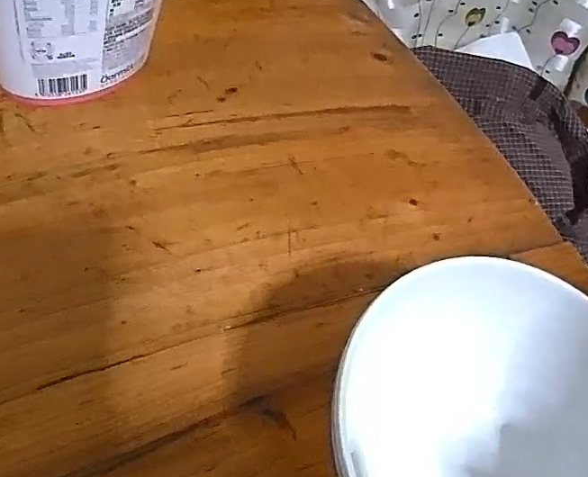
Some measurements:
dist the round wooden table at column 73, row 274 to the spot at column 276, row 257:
8.1cm
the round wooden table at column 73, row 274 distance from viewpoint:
20.1cm
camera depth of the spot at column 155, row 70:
29.3cm
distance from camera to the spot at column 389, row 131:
29.6cm
